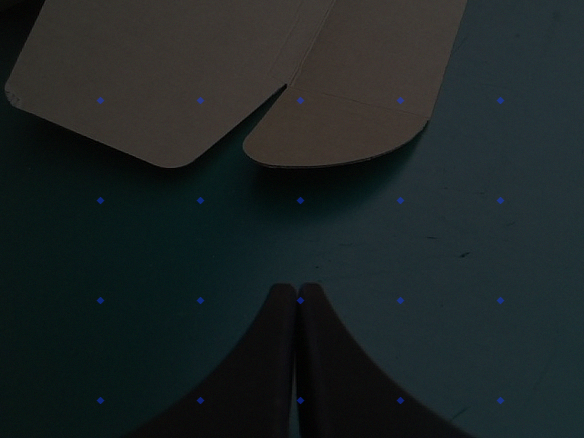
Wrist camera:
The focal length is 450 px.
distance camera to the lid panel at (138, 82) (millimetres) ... 295
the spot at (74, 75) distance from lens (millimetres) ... 291
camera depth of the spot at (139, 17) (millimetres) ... 312
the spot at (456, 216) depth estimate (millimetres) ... 252
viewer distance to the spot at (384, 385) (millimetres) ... 74
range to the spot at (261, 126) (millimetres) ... 282
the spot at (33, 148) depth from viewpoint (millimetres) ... 292
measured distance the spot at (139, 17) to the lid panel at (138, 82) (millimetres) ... 52
